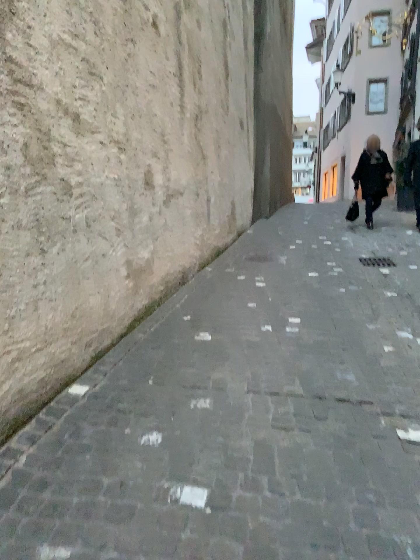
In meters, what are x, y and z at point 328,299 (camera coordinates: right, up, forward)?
(0.98, -0.21, 3.82)

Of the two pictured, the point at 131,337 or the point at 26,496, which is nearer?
the point at 26,496

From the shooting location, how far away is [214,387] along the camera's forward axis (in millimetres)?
2396

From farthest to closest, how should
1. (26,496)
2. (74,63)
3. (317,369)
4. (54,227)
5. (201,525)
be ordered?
(317,369) → (74,63) → (54,227) → (26,496) → (201,525)

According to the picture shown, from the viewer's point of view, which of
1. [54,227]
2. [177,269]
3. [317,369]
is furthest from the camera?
[177,269]

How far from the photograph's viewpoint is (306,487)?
5.49ft

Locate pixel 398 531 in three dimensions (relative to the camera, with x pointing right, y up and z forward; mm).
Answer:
(606, -827, 1495)

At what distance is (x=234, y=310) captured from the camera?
3525 millimetres

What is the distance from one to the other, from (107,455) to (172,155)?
274cm

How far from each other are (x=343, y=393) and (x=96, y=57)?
2.26m

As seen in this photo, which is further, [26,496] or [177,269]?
[177,269]

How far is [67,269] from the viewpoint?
235 centimetres

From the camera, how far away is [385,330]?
320 cm

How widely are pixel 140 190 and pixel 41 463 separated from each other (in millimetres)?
1983

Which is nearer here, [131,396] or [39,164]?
[39,164]

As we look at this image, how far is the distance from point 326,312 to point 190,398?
1606mm

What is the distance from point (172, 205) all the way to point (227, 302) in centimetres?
98

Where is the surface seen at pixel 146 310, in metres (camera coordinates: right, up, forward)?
(-0.46, -0.27, 3.45)

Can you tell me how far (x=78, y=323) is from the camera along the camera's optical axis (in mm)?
2479

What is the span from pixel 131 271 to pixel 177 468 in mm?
1626

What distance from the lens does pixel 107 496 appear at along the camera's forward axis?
5.31 feet

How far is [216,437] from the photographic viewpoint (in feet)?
6.45

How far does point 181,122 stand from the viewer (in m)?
4.21
